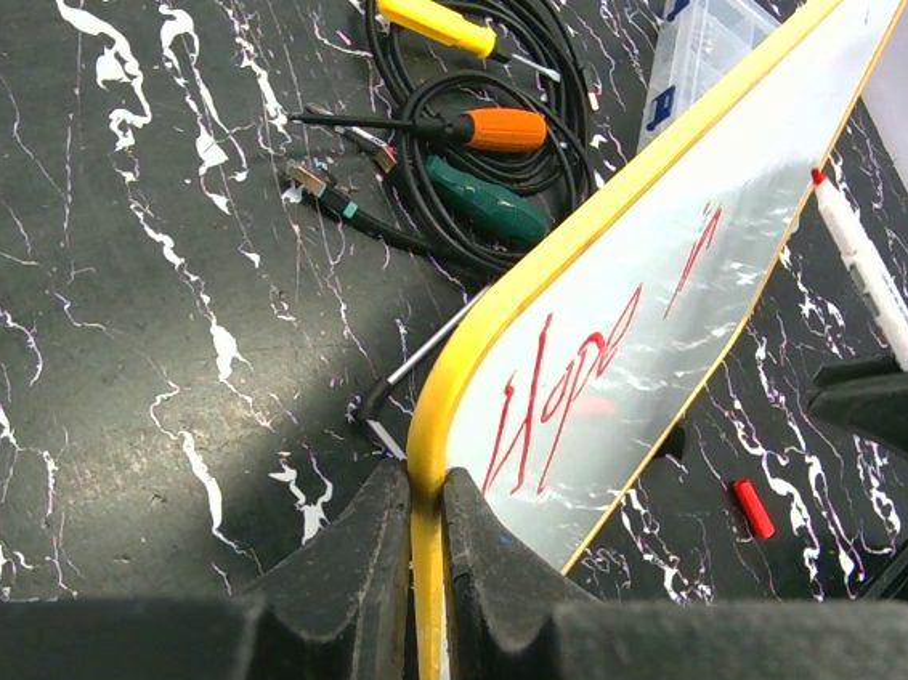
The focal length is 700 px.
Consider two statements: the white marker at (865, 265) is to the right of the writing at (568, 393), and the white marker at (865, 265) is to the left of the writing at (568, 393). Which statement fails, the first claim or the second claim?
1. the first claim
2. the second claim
2
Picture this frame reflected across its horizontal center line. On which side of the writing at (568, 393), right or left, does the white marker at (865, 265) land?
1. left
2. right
2
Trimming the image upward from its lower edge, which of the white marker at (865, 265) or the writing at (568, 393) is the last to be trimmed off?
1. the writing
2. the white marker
2
